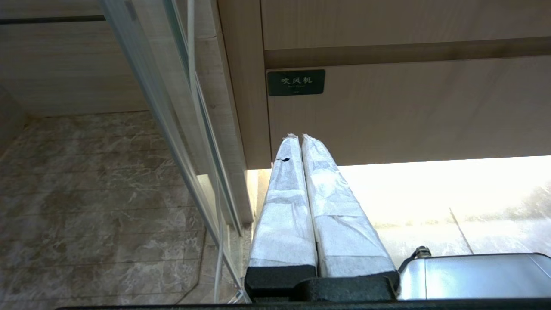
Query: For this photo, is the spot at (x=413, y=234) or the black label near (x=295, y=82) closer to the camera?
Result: the black label near (x=295, y=82)
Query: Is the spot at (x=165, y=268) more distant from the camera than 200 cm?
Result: no
